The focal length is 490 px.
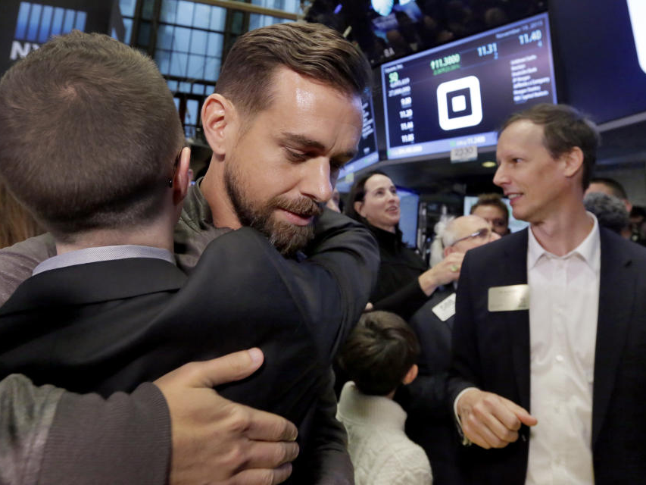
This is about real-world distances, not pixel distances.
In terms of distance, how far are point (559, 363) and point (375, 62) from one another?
10.1ft

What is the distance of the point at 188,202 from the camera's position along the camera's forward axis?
114 cm

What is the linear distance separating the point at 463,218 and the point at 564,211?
1.01 m

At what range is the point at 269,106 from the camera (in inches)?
45.7

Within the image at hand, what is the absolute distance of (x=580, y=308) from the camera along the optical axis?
1759 mm

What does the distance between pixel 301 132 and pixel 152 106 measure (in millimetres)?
438

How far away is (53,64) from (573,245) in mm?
1806

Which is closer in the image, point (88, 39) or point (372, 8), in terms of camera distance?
point (88, 39)

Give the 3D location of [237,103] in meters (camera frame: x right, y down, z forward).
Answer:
(-0.21, -0.35, 1.22)

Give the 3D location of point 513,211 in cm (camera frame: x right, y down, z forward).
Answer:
(78, -13, 199)

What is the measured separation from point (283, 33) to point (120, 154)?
681 millimetres

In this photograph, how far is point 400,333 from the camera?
2034 millimetres

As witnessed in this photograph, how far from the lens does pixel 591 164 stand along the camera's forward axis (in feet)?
6.75

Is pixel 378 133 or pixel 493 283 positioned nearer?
pixel 493 283

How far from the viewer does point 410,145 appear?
3859 millimetres

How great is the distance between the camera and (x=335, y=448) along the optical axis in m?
1.08

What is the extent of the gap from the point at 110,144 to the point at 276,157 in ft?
1.55

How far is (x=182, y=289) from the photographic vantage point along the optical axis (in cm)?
67

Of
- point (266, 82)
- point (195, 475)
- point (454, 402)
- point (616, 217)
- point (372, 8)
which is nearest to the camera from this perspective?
point (195, 475)

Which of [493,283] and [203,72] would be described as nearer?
[493,283]

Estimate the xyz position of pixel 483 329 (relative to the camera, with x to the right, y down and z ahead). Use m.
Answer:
(0.61, 0.33, 1.84)

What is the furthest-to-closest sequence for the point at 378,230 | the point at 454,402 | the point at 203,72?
the point at 203,72 > the point at 378,230 > the point at 454,402

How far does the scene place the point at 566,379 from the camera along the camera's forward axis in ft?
5.52
